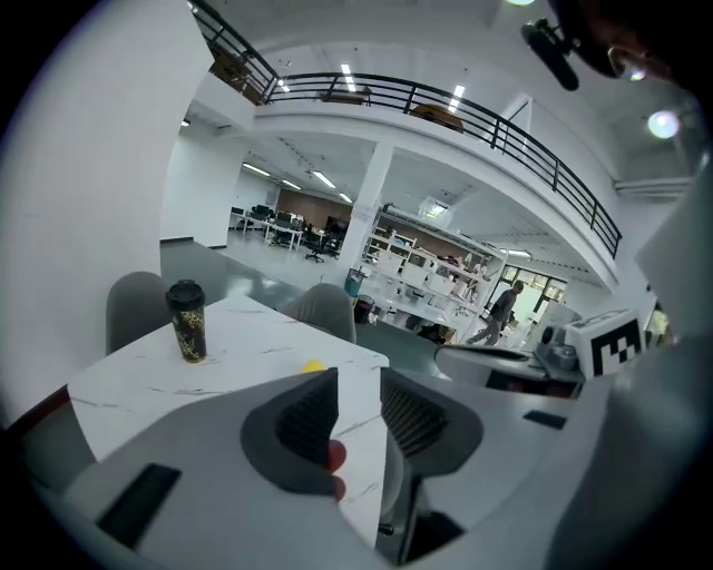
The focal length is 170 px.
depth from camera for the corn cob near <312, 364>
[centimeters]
Roughly 41 centimetres from the viewpoint.
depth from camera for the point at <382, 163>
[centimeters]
Roughly 184 centimetres from the viewpoint.
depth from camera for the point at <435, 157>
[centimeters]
Roughly 168 centimetres from the viewpoint.
